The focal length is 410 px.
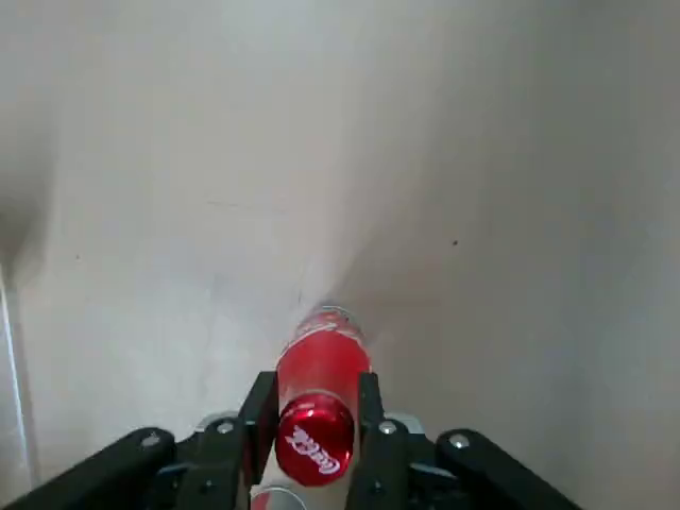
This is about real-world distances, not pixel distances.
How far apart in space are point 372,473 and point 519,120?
309 mm

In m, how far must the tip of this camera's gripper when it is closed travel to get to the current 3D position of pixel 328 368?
0.016

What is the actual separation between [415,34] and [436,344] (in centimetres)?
24.3

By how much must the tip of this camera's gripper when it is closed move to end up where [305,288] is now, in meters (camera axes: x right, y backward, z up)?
(-0.020, -0.168, 0.029)

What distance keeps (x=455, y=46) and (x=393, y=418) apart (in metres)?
0.302

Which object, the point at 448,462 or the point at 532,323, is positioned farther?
the point at 532,323

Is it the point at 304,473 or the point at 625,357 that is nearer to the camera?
the point at 304,473

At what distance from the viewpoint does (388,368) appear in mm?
322

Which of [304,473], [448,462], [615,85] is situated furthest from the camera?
[615,85]

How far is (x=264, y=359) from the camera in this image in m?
0.325

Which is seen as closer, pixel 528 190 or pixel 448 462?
pixel 448 462

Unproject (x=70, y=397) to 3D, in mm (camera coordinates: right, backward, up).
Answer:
(-219, -330, -111)

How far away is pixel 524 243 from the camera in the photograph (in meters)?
0.319

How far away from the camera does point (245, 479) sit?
0.107m

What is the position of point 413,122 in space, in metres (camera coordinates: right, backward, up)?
(0.056, -0.320, 0.108)

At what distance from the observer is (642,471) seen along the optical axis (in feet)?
1.041

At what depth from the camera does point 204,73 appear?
1.065 feet

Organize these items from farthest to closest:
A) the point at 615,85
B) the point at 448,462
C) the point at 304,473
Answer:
the point at 615,85 > the point at 304,473 > the point at 448,462

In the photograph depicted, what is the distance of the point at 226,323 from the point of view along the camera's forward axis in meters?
0.326

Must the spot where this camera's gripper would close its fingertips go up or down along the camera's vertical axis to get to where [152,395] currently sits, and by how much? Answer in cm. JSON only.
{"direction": "down", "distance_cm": 5.7}

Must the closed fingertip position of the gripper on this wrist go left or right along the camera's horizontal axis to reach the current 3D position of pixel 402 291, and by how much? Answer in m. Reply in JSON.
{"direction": "right", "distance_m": 0.055}

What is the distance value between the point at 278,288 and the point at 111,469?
0.768 feet

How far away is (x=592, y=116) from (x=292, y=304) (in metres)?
0.275

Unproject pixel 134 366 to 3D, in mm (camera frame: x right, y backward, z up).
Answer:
(-166, -328, -84)

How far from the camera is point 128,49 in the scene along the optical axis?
326 mm

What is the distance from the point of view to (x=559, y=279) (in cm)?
31.8

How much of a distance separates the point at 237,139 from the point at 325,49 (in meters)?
0.099
